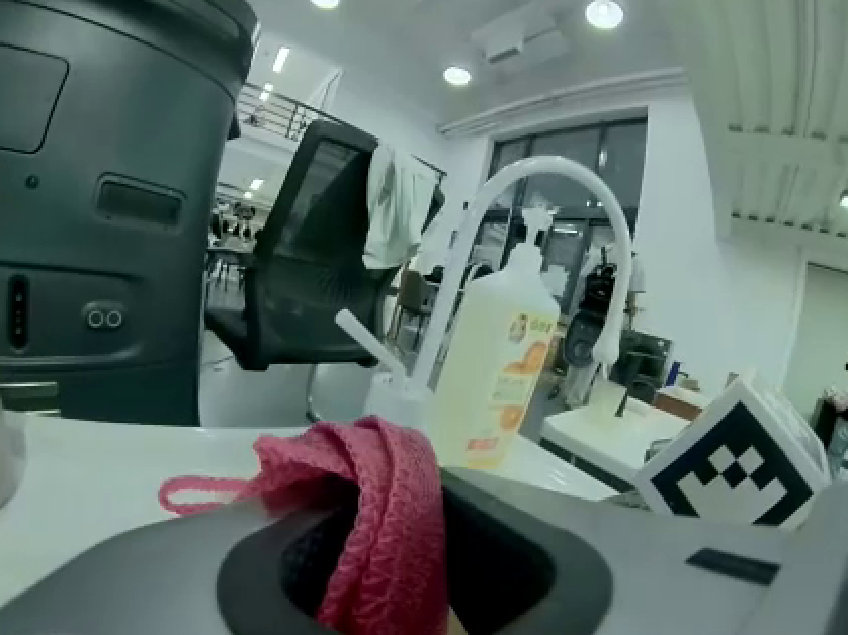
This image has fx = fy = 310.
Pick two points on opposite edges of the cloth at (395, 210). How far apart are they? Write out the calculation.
Physical size ≈ 28.2 cm
Opposite edges: (384, 267), (407, 154)
Size in the image = √((407 - 384)² + (267 - 154)²) = 115 px
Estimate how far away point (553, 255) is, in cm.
512.7
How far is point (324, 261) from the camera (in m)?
0.80
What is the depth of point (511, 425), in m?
0.33
